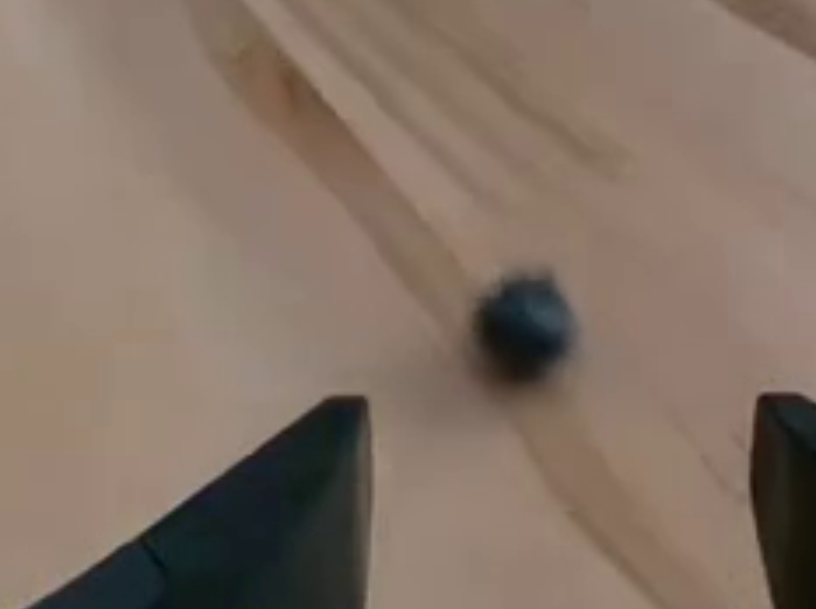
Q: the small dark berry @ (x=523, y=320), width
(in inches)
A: About 0.5 inches.
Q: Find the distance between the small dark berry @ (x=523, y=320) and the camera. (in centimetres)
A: About 15.5 centimetres.
